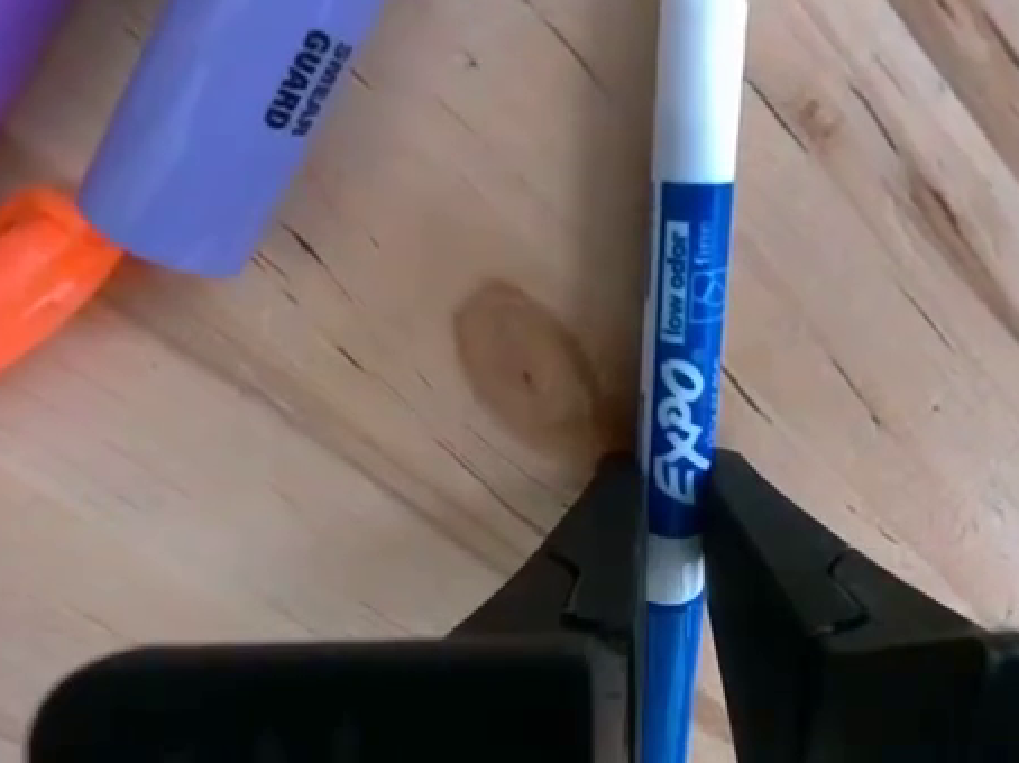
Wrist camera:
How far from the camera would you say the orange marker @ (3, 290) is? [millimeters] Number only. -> 85
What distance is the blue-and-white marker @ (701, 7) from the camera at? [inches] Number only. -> 3
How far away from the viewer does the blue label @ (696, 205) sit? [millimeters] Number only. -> 84
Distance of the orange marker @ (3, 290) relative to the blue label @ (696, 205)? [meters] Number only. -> 0.08
